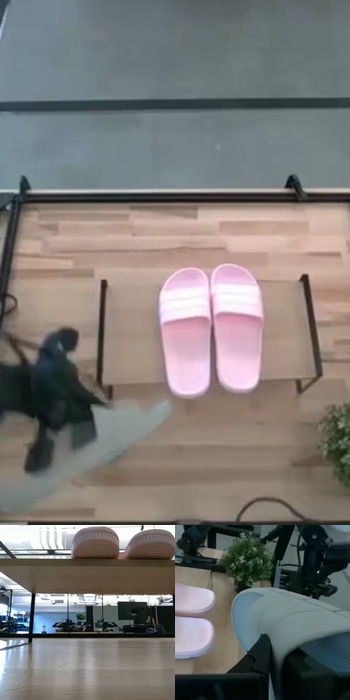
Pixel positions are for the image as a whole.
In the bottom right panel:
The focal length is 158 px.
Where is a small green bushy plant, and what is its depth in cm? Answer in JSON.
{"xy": [245, 560], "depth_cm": 52.1}
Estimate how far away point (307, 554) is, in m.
0.479
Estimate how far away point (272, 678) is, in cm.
8.5
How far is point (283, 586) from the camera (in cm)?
72.9
